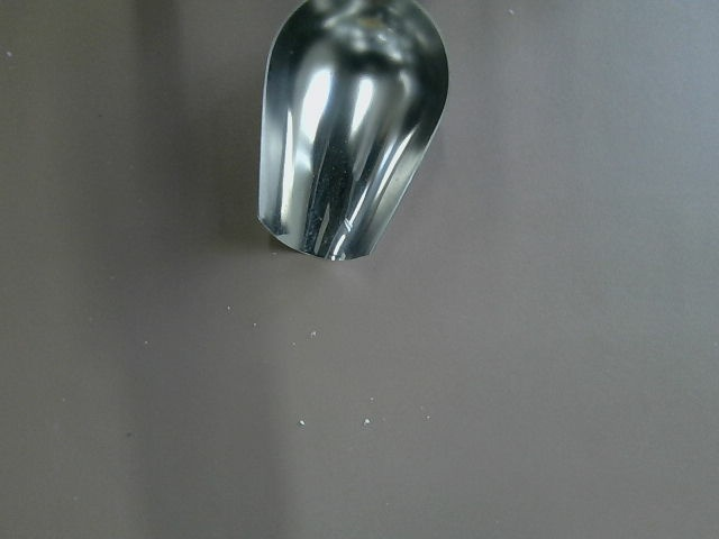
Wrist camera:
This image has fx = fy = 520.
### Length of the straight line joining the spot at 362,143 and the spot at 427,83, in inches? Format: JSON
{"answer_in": 1.9}

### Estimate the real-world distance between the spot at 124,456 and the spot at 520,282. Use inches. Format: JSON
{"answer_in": 10.5}

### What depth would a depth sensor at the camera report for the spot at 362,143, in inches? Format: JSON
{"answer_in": 11.8}

